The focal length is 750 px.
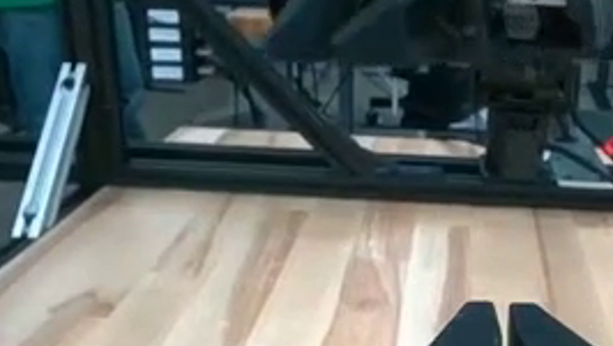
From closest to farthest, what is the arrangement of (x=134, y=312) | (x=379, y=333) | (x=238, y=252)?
(x=379, y=333)
(x=134, y=312)
(x=238, y=252)

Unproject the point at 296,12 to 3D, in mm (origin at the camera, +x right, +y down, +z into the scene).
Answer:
(-3, -70, 343)

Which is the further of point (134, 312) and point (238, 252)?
point (238, 252)

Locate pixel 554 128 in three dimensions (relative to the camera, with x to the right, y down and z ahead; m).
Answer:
(0.222, -0.041, 0.652)

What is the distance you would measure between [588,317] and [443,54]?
21.9 cm

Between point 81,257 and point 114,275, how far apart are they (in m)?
0.04

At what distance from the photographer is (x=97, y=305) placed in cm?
49.3

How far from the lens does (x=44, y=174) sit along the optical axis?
0.62 m

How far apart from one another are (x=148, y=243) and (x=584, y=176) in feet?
1.20

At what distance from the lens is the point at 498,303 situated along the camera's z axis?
477 millimetres

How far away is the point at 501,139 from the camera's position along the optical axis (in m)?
0.63

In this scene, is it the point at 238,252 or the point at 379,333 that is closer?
the point at 379,333

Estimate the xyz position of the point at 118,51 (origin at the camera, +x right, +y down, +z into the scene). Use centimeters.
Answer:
(-15.2, -10.0, 67.5)

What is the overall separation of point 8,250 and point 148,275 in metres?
0.11

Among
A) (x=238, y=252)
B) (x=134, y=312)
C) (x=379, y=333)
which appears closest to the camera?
(x=379, y=333)

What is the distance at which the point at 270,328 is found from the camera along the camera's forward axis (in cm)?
45.9

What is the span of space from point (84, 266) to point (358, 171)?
0.772ft

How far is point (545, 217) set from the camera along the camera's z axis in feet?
1.98

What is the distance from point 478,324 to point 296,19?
10.33 inches

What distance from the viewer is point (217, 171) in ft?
2.24

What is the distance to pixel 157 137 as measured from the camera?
769 millimetres

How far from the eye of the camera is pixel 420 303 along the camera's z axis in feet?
1.58
